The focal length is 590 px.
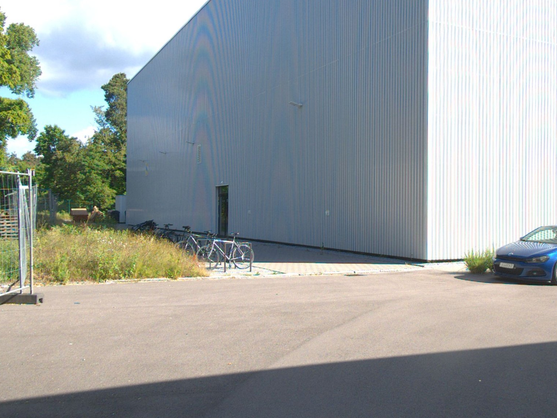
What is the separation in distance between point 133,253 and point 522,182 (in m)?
13.2

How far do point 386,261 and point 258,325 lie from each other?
1185cm

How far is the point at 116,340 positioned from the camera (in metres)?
6.89

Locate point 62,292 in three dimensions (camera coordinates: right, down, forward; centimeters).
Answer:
(-415, 152, 1139)

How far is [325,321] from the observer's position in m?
8.11

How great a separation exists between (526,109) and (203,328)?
53.0 feet

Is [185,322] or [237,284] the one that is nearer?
[185,322]

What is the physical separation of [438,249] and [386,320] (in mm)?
10488

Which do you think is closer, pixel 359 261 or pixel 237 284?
pixel 237 284

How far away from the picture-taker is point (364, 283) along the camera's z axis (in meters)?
13.1

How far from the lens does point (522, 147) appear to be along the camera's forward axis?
19.8 metres

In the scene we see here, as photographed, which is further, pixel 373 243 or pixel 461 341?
pixel 373 243

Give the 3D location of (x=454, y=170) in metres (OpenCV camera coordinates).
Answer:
(5.57, -1.18, 18.55)

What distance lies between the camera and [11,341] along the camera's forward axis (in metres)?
6.85

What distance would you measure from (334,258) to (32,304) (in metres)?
12.2

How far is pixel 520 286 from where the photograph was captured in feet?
43.3

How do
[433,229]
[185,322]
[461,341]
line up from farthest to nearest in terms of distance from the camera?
[433,229]
[185,322]
[461,341]

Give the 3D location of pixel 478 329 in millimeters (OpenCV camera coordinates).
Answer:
(2739, 1574, 8000)

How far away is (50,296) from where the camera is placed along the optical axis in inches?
416

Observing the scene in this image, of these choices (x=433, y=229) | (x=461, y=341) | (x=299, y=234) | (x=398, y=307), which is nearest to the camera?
(x=461, y=341)

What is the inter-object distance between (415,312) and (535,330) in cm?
175

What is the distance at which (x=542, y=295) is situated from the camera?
1185 centimetres

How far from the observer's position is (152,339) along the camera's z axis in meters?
6.90
